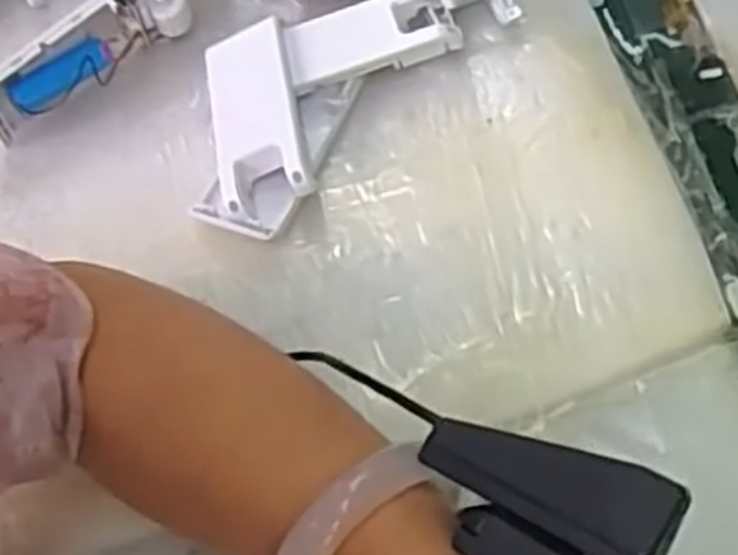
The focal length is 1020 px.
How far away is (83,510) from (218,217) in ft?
0.410

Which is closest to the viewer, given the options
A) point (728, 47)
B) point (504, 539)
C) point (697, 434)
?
point (504, 539)

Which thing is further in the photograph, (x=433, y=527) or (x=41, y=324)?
(x=41, y=324)

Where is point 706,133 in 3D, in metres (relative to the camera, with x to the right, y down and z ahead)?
(0.149, -0.063, 0.442)

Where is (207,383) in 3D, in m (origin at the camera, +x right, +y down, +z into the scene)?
(-0.052, 0.034, 0.334)

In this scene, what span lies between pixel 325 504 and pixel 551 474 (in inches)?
2.76

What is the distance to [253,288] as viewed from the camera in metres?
0.420

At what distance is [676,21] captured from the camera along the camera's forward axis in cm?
46.7

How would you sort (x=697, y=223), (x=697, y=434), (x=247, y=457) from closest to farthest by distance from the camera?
(x=247, y=457)
(x=697, y=434)
(x=697, y=223)

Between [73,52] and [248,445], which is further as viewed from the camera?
[73,52]

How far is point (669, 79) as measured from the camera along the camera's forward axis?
0.455 metres

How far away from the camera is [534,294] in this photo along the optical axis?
40.6cm

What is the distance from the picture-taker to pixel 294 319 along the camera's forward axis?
1.352ft

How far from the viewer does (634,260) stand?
1.331 feet

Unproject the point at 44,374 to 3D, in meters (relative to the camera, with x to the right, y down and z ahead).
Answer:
(-0.100, 0.030, 0.323)

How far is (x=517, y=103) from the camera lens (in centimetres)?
44.9

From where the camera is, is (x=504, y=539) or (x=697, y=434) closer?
(x=504, y=539)

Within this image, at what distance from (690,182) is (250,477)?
23.0cm

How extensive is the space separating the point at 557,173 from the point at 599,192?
2.0 centimetres

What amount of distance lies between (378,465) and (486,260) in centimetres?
12.6

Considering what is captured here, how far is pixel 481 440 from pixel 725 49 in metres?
0.262

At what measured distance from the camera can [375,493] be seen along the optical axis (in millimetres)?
312

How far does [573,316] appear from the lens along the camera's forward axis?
399 mm
